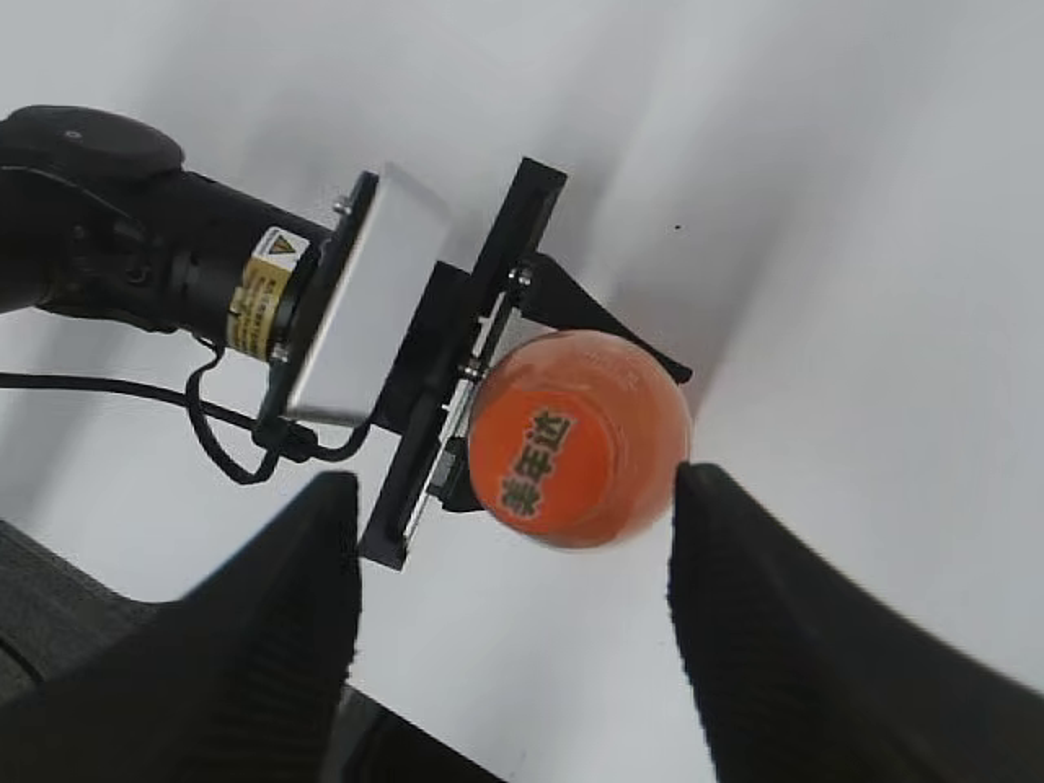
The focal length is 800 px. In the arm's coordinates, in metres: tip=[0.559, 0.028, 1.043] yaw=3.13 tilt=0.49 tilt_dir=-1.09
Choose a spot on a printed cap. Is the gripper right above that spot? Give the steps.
Printed cap: at (539, 446)
Spot straight below the gripper: (561, 491)
Error right in the image ≈ -0.004 m
Error up in the image ≈ 0.008 m
Image right, in the arm's axes = (cos(yaw), sin(yaw)) = (cos(3.13), sin(3.13)) = (-1.000, 0.012)
Image up, in the arm's axes = (-sin(yaw), cos(yaw)) = (-0.012, -1.000)
Move = error right × image right + error up × image up = -0.004 × (-1.000, 0.012) + 0.008 × (-0.012, -1.000) = (0.004, -0.008) m
New position = tip + move = (0.559, 0.028) + (0.004, -0.008) = (0.563, 0.020) m
Distance to move = √(0.004² + (-0.008)²) = 0.009 m
Lined up (within 0.02 m)? 0.009 < 0.02, so yes
